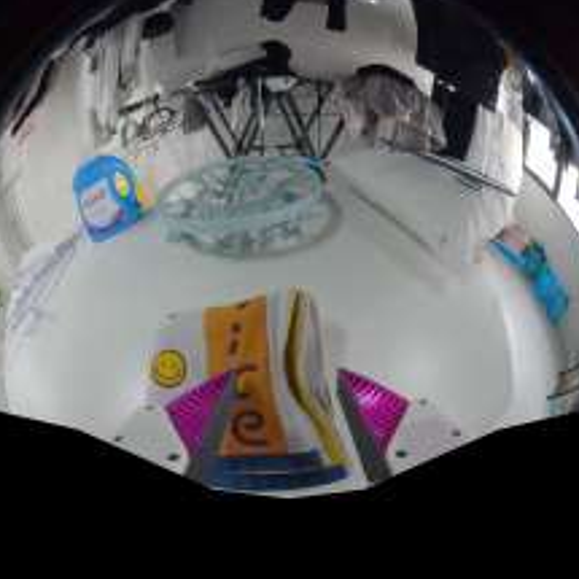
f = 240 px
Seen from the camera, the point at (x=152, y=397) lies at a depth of seven inches.
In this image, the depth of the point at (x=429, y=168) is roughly fourteen inches.
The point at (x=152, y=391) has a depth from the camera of eight inches.
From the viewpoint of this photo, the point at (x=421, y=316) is eleven inches away.
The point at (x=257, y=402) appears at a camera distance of seven inches.
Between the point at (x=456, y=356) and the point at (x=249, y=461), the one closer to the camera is the point at (x=249, y=461).
